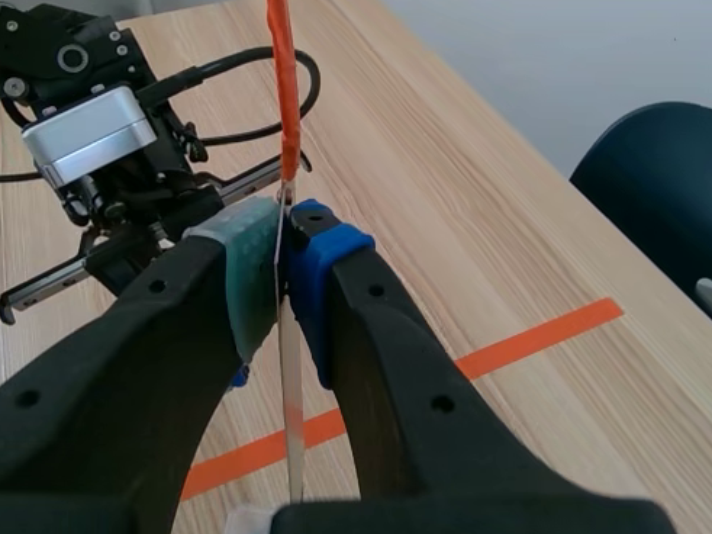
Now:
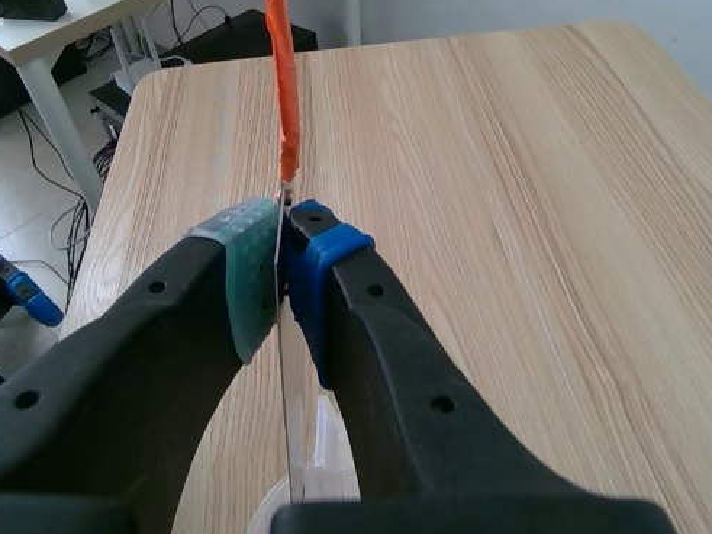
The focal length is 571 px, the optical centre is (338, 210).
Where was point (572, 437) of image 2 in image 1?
hidden
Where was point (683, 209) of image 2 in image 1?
[392, 95]
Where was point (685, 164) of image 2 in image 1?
[393, 68]
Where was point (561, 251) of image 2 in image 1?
[316, 131]
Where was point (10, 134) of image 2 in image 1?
out of view
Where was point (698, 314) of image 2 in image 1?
[401, 151]
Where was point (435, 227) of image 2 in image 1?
[229, 131]
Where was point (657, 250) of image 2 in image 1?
[376, 121]
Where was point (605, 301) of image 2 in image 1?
[345, 154]
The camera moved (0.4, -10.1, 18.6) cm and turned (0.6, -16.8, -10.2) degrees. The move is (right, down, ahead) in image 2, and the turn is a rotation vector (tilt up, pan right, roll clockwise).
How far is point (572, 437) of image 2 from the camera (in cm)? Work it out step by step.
In image 1: hidden, so can't triangulate
Estimated depth ≈ 33.9 cm
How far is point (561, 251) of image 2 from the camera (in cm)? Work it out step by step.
In image 1: (316, 131)
Lens distortion: small
Corrected for the turn = (316, 131) rotated by (-0.6, 16.8, 10.2) degrees = (500, 147)
Parallax in y = 147 − 251 = -104 px
Pixels from centre = 147 − 210 = -63 px
Depth = (focal length × move down − pixels from centre × move ahead) ÷ parallax = (571 × (-10.1) − (-63) × 18.6) ÷ (-104) = (-5767.1 − (-1171.8)) ÷ (-104) = -4595.3 ÷ (-104) = 44.2 cm
